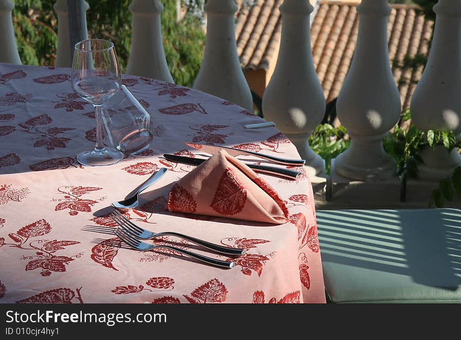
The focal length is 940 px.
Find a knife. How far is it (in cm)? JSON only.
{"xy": [253, 167], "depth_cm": 147.2}
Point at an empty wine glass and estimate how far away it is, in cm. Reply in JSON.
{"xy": [96, 91], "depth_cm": 146.6}
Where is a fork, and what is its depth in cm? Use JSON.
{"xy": [153, 235], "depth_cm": 128.6}
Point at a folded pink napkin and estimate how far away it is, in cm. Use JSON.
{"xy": [227, 192], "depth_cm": 134.1}
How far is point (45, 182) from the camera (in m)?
1.434
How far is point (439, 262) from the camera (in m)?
1.687
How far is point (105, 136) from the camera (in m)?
1.548
